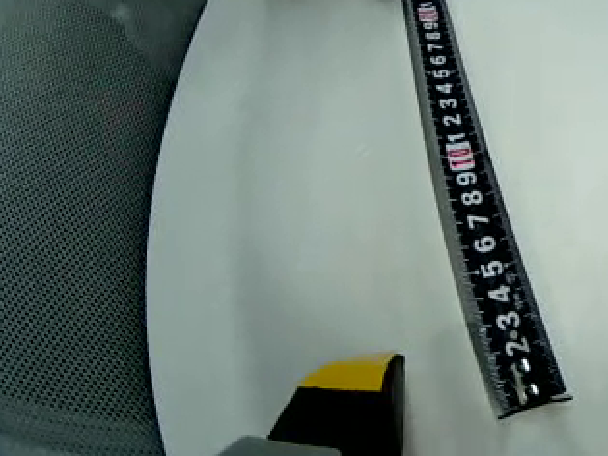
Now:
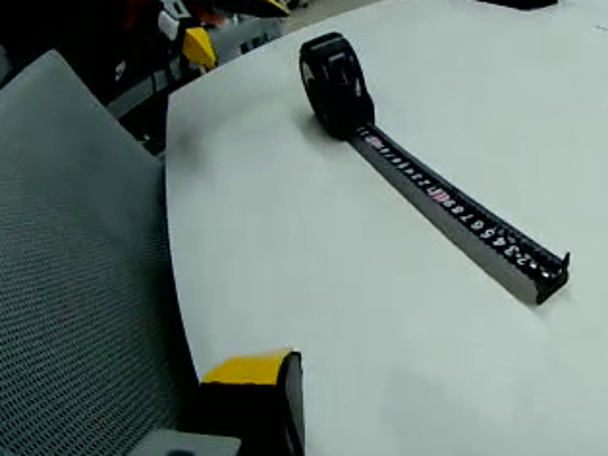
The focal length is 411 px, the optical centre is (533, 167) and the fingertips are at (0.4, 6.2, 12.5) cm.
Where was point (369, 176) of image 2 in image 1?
[401, 58]
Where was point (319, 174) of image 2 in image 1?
[354, 38]
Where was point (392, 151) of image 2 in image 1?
[442, 36]
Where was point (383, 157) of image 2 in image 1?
[421, 42]
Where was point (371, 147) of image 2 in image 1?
[417, 22]
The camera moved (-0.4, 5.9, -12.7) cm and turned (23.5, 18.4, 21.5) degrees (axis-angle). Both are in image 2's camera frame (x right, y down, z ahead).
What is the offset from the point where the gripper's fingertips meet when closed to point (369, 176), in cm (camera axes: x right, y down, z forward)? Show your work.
Match in image 1: (401, 58)
Lens distortion: small
Corrected for the turn = (401, 58) rotated by (-23.5, -18.4, -21.5) degrees = (229, 318)
Parallax in y = 318 − 176 = 142 px
Pixels from centre = 318 − 167 = 151 px
Depth = (focal length × move down − pixels from centre × move ahead) ÷ parallax = (411 × 5.9 − 151 × (-12.7)) ÷ 142 = (2424.9 − (-1917.7)) ÷ 142 = 4342.6 ÷ 142 = 30.6 cm
Right of the camera ≈ -12.9 cm
Down from the camera ≈ 0.8 cm
Offset = (right, down, depth) − fingertips = (-12.9, 0.8, 30.6) − (0.4, 6.2, 12.5) = (-13.3, -5.4, 18.1) cm
Between the fingers? no
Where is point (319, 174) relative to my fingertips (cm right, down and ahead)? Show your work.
Match in image 1: (354, 38)
Lens distortion: large, but it has little effect on this depth
Corrected for the turn = (354, 38) rotated by (-23.5, -18.4, -21.5) degrees = (157, 319)
Parallax in x = 157 − 319 = -162 px
Pixels from centre = 157 − 533 = -376 px
Depth = (focal length × move right − pixels from centre × move ahead) ÷ parallax = (411 × (-0.4) − (-376) × (-12.7)) ÷ (-162) = (-164.4 − 4775.2) ÷ (-162) = -4939.6 ÷ (-162) = 30.5 cm
Right of the camera ≈ -17.6 cm
Down from the camera ≈ 0.6 cm
Offset = (right, down, depth) − fingertips = (-17.6, 0.6, 30.5) − (0.4, 6.2, 12.5) = (-18.0, -5.6, 18.0) cm
Between the fingers? no
